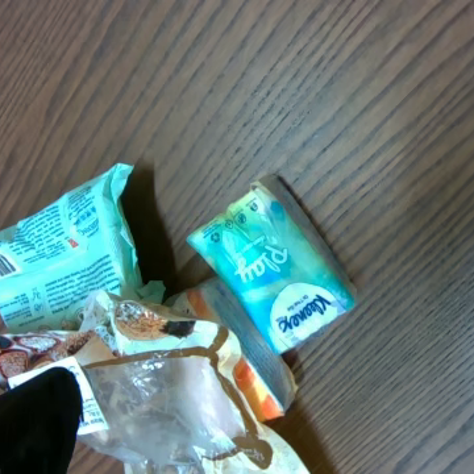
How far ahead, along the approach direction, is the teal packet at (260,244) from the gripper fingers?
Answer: around 10.5 centimetres
